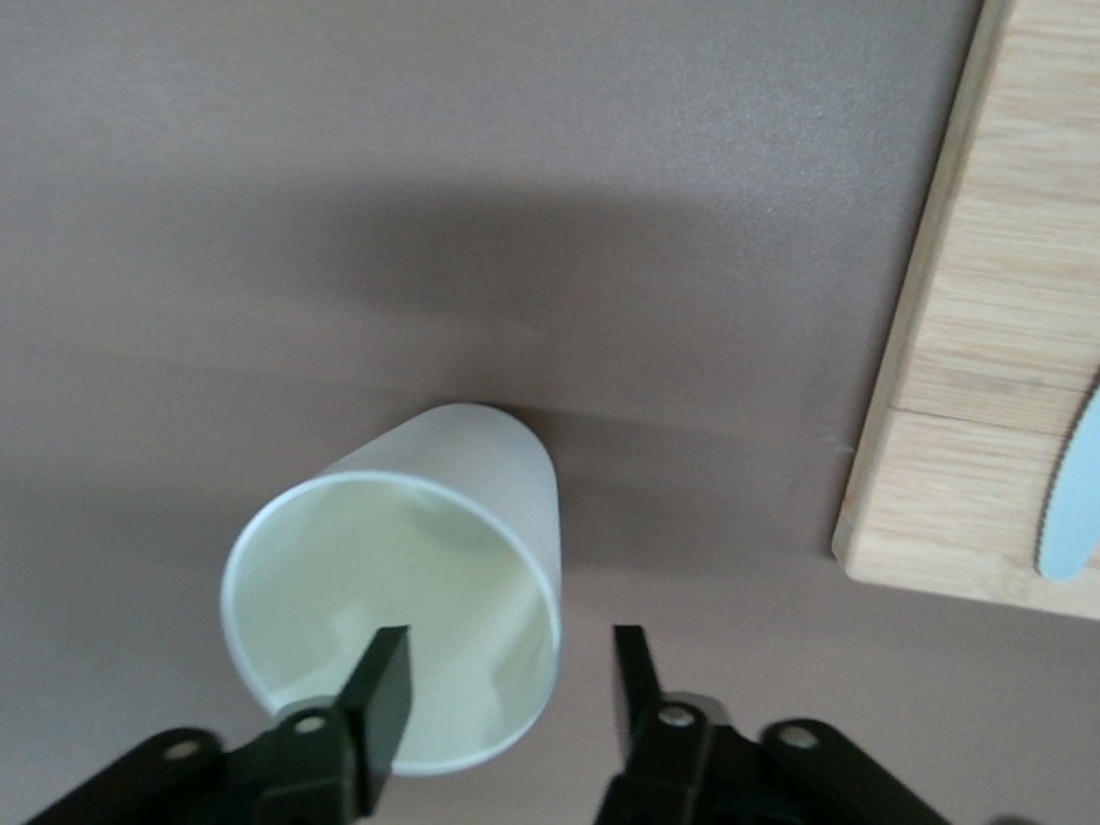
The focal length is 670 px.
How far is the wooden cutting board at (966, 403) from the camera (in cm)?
18.2
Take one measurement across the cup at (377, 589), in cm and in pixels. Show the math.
Real size: about 7.5 cm
Endpoints: (222, 589), (559, 589)
Size in the image = 559 - 222 = 337 px
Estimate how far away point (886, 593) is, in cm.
21.1
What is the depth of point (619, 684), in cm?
14.3
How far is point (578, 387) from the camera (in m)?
0.202
